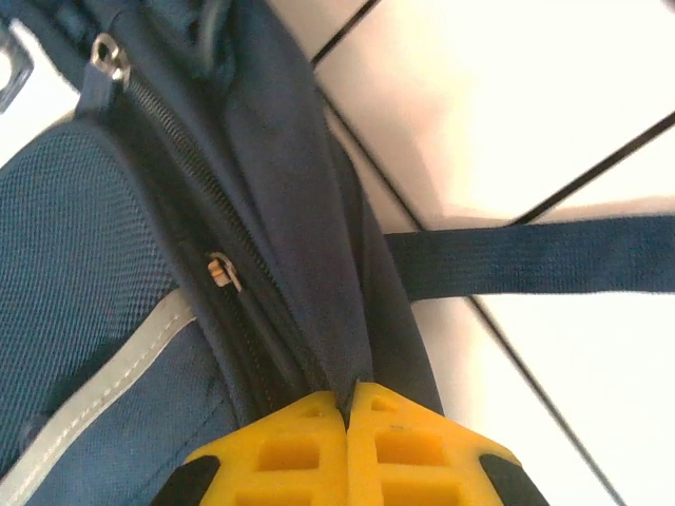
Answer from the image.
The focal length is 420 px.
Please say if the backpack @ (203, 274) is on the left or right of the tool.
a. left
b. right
a.
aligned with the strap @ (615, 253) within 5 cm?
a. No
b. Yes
a.
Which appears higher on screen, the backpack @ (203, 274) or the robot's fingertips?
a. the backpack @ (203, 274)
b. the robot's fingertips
a.
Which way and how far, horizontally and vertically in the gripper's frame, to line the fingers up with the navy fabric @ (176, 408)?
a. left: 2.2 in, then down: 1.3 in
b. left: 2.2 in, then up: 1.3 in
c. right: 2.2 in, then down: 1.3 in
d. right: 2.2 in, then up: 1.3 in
a.
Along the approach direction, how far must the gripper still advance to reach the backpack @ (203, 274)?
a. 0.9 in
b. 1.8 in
b.
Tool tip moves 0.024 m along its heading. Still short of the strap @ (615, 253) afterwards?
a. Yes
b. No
a.
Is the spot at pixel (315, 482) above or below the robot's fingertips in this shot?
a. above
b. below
b.
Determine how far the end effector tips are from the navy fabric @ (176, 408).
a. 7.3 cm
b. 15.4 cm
a.
